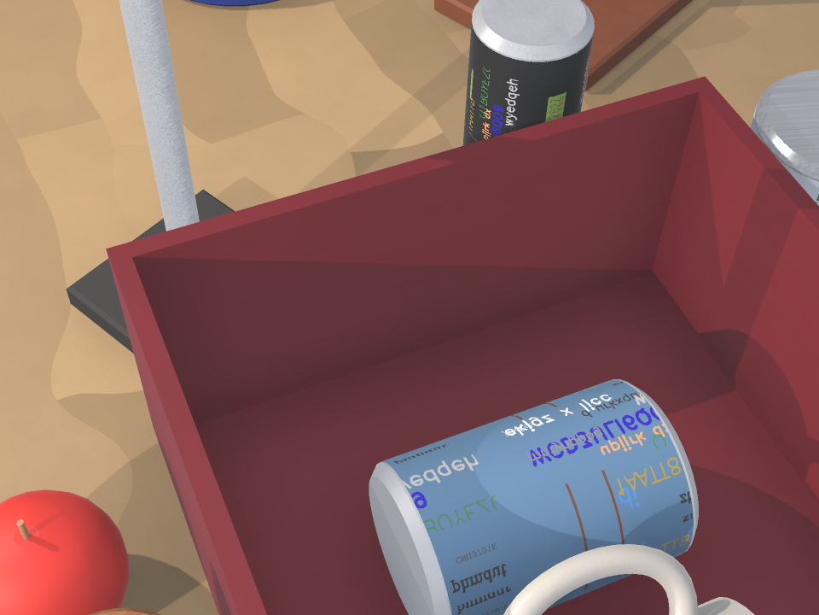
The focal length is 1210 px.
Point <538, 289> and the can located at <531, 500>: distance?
About 6.2 inches, straight-line.
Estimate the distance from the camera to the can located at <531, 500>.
17.3 inches from the camera.
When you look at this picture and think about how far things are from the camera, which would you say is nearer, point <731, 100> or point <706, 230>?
Looks like point <706, 230>.
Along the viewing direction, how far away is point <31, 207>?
It's about 24.7 inches away.
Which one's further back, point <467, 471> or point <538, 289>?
Looks like point <538, 289>.
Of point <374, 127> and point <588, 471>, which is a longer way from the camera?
Point <374, 127> is more distant.
